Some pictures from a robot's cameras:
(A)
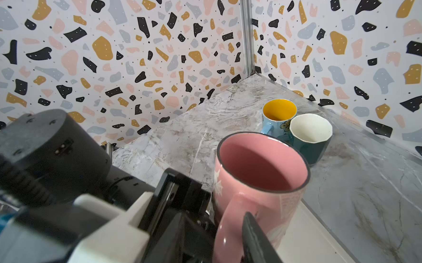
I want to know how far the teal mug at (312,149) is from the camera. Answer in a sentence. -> The teal mug at (312,149) sits about 34.3 cm away.
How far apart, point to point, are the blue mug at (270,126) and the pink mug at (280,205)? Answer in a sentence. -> It comes to 32.2 cm.
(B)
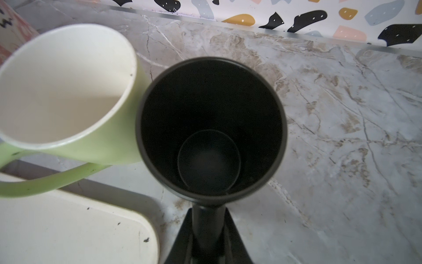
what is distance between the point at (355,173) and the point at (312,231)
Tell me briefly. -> Somewhere around 8.4 cm.
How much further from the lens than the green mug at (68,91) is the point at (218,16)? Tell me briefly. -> 16.4 cm behind.
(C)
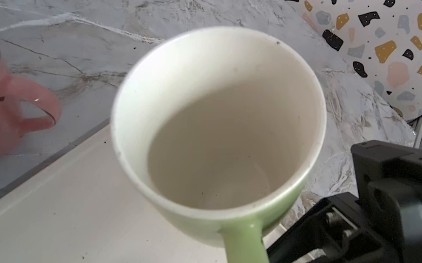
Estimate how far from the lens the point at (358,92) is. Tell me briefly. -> Roughly 59.9 cm.
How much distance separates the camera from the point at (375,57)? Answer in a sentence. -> It's roughly 65.9 cm from the lens.
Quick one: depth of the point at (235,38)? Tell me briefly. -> Estimated at 12.7 cm.
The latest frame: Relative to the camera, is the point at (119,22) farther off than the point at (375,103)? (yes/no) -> no
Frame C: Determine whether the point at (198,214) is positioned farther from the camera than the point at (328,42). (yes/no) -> no
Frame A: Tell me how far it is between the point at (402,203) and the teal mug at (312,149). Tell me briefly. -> Roughly 19.5 cm in a straight line.
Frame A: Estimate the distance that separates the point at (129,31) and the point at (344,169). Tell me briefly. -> Around 73.2 cm, point to point.
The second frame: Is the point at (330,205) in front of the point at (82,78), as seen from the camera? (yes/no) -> no
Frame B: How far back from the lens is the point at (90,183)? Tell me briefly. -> About 16.4 cm from the camera.
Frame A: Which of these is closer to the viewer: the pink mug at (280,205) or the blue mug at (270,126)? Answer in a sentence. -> I'd say the pink mug.
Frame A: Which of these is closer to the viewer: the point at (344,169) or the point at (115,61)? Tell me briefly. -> The point at (344,169), by the look of it.
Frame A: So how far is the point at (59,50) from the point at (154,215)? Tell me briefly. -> approx 61.3 cm
